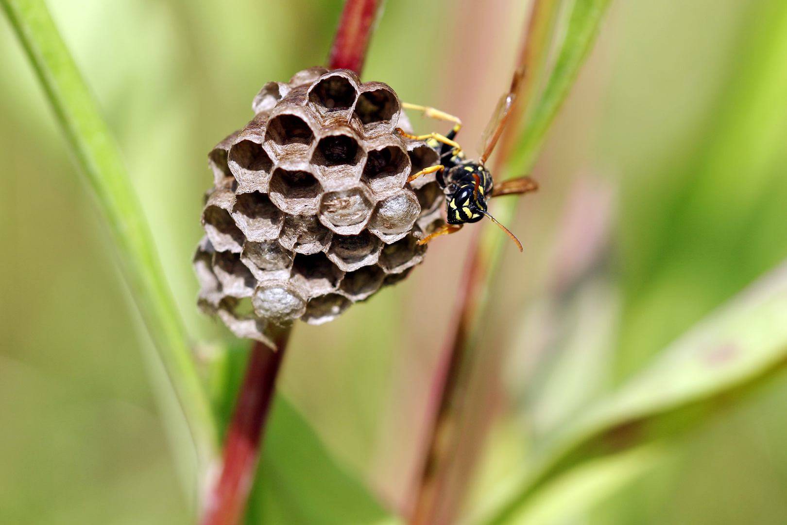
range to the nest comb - 8 cm
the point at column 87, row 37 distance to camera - 12 cm
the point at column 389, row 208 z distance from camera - 8 cm
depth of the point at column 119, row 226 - 8 cm
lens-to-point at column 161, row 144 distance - 13 cm
